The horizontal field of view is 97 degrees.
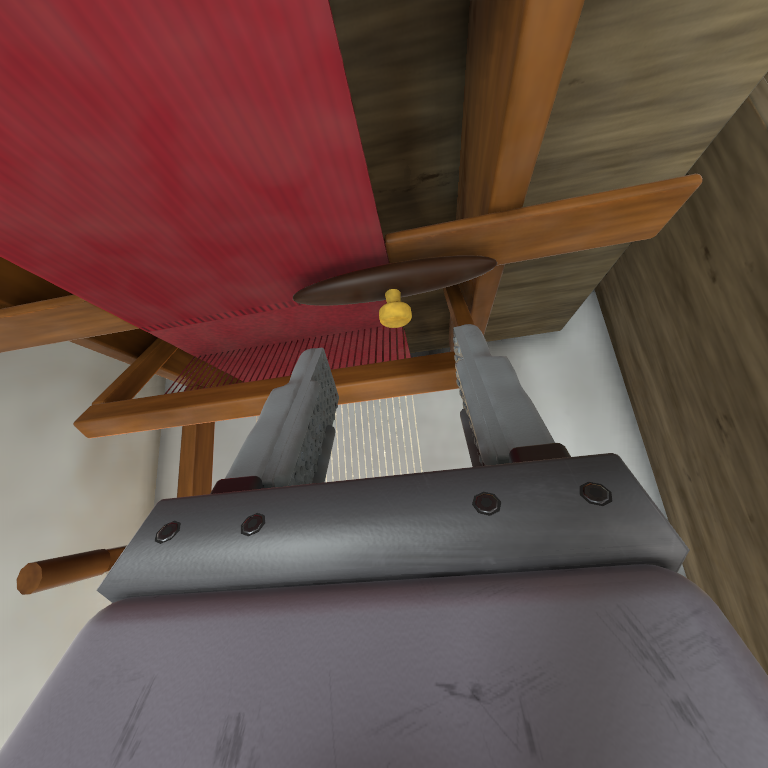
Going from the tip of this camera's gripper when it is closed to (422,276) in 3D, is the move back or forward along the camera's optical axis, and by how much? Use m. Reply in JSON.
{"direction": "forward", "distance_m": 0.072}

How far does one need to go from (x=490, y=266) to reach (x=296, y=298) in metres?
0.136

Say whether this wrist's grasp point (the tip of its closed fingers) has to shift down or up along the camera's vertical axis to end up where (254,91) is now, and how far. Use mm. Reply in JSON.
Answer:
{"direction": "up", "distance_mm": 104}

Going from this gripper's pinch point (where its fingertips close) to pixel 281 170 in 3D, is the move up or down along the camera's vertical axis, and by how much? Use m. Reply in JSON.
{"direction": "up", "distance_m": 0.094}

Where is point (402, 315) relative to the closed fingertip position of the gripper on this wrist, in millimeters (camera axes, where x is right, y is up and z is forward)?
(8, 36, 69)

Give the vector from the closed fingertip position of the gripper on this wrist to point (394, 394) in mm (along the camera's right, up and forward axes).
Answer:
(4, -17, 105)

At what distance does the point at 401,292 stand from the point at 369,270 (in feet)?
0.087

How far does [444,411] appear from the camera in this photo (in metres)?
0.671

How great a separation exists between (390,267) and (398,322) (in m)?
0.036

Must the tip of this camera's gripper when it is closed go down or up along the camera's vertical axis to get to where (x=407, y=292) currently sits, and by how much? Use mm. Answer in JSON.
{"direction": "up", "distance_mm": 55}

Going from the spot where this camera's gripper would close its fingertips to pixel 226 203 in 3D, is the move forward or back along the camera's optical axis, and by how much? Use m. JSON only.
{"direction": "forward", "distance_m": 0.025}

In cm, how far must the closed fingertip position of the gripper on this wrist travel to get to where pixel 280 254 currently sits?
12.3

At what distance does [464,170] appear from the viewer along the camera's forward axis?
272 mm

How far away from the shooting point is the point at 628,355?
23.45 inches

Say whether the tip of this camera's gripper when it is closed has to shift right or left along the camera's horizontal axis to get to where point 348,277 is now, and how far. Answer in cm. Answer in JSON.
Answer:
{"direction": "left", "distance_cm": 2.8}

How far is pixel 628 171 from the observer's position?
0.317 meters

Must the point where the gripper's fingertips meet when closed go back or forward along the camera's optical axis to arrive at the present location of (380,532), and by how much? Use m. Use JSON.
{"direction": "back", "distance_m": 0.095}

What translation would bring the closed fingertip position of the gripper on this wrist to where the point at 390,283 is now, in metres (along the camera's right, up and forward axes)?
(0.001, 0.059, 0.075)

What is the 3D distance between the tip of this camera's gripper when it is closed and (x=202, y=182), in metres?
0.129

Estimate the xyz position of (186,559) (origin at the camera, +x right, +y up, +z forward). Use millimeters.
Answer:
(-35, -31, 61)
